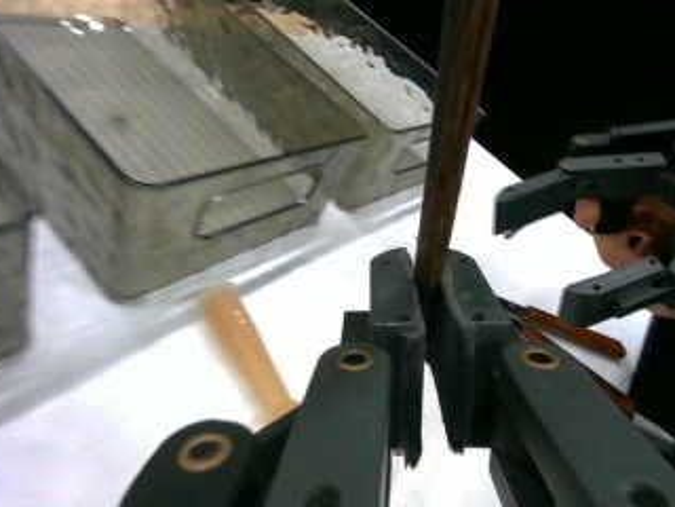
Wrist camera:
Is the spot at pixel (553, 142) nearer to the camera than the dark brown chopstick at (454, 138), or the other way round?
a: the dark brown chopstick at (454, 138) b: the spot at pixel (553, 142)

a: the dark brown chopstick at (454, 138)

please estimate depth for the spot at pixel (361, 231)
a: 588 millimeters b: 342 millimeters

b: 342 millimeters

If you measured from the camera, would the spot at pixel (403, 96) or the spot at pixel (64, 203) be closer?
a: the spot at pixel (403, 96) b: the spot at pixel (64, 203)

b: the spot at pixel (64, 203)

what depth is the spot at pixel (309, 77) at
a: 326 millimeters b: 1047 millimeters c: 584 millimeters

a: 326 millimeters

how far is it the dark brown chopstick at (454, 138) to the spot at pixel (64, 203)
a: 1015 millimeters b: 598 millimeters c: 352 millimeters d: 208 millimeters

d: 208 millimeters

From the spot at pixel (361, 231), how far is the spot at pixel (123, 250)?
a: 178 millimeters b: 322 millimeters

a: 178 millimeters

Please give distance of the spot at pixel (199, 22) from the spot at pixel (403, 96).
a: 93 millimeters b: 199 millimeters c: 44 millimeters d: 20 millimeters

b: 199 millimeters

